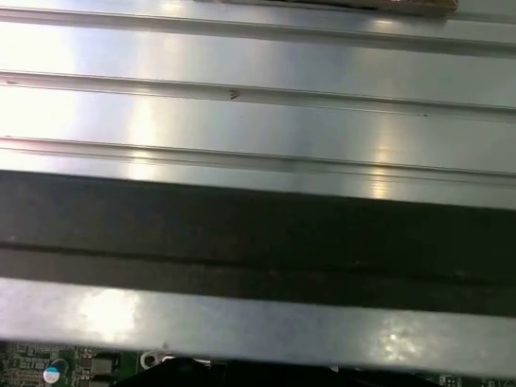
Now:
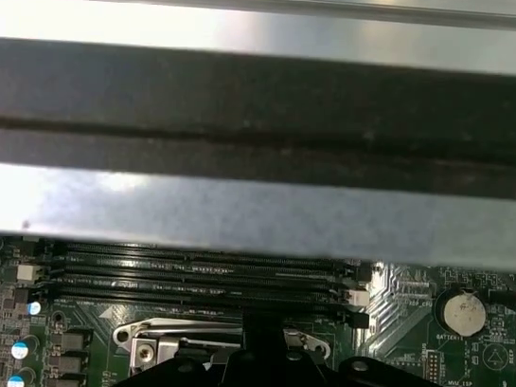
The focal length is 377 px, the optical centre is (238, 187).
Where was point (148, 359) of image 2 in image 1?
hidden
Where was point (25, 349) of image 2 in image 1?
[56, 374]
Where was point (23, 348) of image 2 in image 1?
[54, 373]
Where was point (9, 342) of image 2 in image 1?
[40, 366]
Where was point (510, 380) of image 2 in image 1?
out of view
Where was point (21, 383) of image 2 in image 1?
out of view
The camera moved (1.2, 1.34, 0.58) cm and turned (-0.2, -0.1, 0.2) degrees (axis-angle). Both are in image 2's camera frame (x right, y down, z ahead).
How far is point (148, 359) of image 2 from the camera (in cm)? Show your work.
Same point in image 1: hidden, so can't triangulate
Depth by eye ~ 17.2 cm
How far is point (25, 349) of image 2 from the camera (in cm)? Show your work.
Same point in image 1: (56, 374)
Lens distortion: small
Without the rotation = (56, 374) rotated by (0.2, 0.1, -0.2) degrees = (58, 373)
Shift in x = 58 - 25 = 33 px
Pixels from centre = 58 - 238 = -180 px
Depth = (focal length * move right - pixels from centre * move ahead) / shift = (377 * 1.2 - (-180) * 0.58) / 33 = (452.4 - (-104.4)) / 33 = 556.8 / 33 = 16.9 cm
